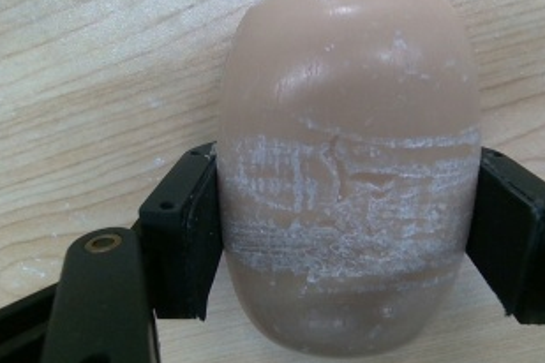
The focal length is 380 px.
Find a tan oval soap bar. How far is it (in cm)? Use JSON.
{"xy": [350, 136], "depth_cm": 6.4}
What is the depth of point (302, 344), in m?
0.079
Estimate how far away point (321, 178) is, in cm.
6.6
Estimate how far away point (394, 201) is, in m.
0.067
